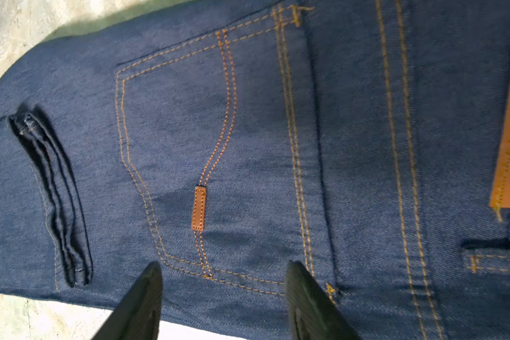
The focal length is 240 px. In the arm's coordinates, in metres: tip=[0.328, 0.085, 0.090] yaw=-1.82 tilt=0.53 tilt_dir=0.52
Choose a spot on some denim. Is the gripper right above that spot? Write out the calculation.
Denim: pixel (311, 94)
Spot straight below the gripper: (259, 210)
Gap right in the picture ≈ 0.029 m
Gap up in the picture ≈ 0.067 m
Picture right, in the arm's axes = (cos(yaw), sin(yaw)) = (cos(-1.82), sin(-1.82)) = (-0.247, -0.969)
Picture up, in the arm's axes = (-sin(yaw), cos(yaw)) = (0.969, -0.247)
Move = gap right × picture right + gap up × picture up = 0.029 × (-0.247, -0.969) + 0.067 × (0.969, -0.247) = (0.058, -0.045) m
Target = tip + move = (0.328, 0.085) + (0.058, -0.045) = (0.386, 0.040) m
Distance to move = √(0.058² + (-0.045)²) = 0.073 m
Lined up (within 0.02 m)? 0.073 ≥ 0.02, so no
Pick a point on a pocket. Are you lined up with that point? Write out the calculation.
Pocket: pixel (214, 101)
Spot straight below the gripper: (259, 210)
Gap right in the picture ≈ -0.029 m
Gap up in the picture ≈ 0.065 m
Picture right, in the arm's axes = (cos(yaw), sin(yaw)) = (cos(-1.82), sin(-1.82)) = (-0.247, -0.969)
Picture up, in the arm's axes = (-sin(yaw), cos(yaw)) = (0.969, -0.247)
Move = gap right × picture right + gap up × picture up = -0.029 × (-0.247, -0.969) + 0.065 × (0.969, -0.247) = (0.070, 0.012) m
Target = tip + move = (0.328, 0.085) + (0.070, 0.012) = (0.398, 0.097) m
Distance to move = √(0.070² + 0.012²) = 0.071 m
Lined up (within 0.02 m)? 0.071 ≥ 0.02, so no
